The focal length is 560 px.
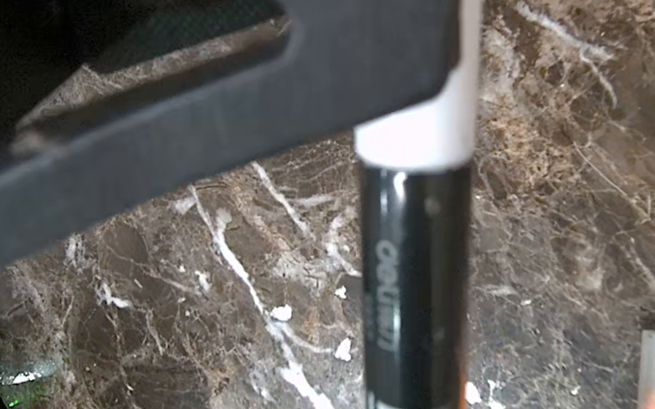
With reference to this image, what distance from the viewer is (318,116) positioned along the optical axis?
59 mm

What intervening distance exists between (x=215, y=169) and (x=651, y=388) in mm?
192

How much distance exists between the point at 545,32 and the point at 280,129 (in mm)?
205

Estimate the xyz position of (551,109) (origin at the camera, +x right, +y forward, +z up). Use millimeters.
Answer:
(95, 224, 38)

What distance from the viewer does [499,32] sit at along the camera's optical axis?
239 mm

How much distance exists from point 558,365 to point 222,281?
0.579 ft

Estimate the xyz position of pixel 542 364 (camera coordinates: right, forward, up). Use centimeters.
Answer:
(8.9, 22.0, -6.1)

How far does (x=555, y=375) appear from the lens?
217mm

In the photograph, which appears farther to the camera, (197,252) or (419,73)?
(197,252)

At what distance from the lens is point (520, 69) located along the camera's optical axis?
23.3 cm

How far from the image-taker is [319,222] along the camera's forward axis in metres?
0.282

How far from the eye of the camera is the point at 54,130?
0.211 feet

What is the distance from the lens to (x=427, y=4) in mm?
52

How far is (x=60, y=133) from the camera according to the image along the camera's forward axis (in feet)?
0.206

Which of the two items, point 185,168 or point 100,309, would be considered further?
point 100,309

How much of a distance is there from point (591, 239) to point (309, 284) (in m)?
0.135

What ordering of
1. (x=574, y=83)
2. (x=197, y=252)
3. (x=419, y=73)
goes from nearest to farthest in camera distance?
(x=419, y=73) → (x=574, y=83) → (x=197, y=252)
